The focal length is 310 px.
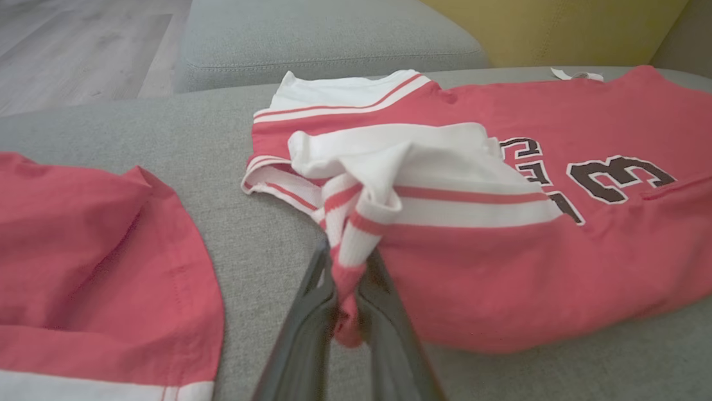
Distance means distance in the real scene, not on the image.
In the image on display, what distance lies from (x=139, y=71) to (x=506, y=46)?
1327 mm

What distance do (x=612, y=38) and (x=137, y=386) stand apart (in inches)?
30.36

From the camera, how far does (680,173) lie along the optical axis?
222mm

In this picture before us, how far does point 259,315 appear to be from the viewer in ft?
0.44

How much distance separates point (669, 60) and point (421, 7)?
502 millimetres

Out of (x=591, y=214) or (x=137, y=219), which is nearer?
(x=137, y=219)

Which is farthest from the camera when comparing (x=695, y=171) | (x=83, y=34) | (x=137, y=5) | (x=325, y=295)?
(x=137, y=5)

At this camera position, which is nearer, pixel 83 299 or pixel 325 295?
pixel 325 295

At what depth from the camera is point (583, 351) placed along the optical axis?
13.4cm

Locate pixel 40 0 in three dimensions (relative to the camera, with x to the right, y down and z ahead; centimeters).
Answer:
(-224.5, -143.1, 209.7)

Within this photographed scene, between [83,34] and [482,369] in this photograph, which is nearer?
[482,369]

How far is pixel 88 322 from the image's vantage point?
121 millimetres

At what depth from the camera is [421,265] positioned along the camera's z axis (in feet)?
0.35

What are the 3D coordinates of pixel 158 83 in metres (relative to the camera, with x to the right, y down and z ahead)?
(-0.739, -0.440, 1.160)

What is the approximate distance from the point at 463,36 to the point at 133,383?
2.232 feet

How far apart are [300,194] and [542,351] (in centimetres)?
13.9

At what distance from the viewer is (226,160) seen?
21.2cm

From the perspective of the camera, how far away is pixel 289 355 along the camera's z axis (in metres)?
0.06

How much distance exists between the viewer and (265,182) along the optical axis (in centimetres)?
18.6

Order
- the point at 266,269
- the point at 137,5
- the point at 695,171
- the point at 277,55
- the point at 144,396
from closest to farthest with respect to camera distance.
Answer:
the point at 144,396
the point at 266,269
the point at 695,171
the point at 277,55
the point at 137,5

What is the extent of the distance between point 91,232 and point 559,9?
668 millimetres

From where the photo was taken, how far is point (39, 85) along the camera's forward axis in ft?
3.66

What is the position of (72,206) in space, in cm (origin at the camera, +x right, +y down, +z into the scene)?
(-12.2, 0.2, 12.8)
